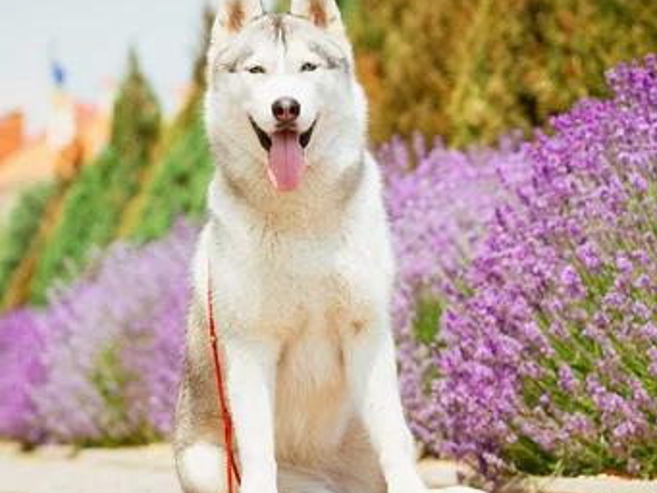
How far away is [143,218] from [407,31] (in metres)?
6.52

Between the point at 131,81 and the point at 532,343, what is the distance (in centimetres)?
1850

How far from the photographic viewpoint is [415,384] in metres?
9.37

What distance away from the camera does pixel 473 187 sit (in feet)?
32.4

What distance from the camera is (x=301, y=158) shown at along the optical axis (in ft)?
19.9

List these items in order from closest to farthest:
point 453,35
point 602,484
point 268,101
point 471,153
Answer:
point 268,101, point 602,484, point 471,153, point 453,35

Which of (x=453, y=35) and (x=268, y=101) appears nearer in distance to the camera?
(x=268, y=101)

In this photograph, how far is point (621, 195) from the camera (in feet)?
24.7

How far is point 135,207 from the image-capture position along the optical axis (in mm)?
21668

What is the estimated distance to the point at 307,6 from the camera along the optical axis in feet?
21.2

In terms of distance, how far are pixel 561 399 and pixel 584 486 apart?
626mm

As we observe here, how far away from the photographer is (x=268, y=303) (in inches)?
238

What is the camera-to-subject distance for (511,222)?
817 centimetres

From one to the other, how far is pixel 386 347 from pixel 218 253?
0.77m

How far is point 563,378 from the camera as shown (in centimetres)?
738

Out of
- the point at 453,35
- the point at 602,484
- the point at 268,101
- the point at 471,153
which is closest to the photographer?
the point at 268,101

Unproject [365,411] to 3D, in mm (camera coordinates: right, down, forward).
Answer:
(141, 637, 6101)

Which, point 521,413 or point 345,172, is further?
point 521,413

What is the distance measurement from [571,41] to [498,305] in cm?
385

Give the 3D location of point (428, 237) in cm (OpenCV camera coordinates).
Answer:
(60, -5, 950)

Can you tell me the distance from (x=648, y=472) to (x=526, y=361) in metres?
0.83

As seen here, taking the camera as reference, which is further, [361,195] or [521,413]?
[521,413]

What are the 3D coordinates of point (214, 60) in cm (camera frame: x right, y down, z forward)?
(-46, -75, 634)
